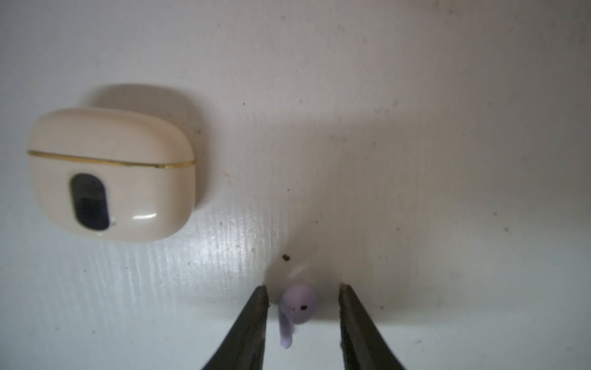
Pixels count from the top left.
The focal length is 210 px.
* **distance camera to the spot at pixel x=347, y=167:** 0.088 metres
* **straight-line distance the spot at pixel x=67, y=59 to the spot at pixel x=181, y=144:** 0.055 metres
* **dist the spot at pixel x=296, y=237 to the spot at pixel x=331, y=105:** 0.055 metres
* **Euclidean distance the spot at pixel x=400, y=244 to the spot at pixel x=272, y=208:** 0.060 metres
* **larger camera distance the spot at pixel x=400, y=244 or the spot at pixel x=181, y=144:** the spot at pixel x=400, y=244
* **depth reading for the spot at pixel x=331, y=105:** 0.083 metres
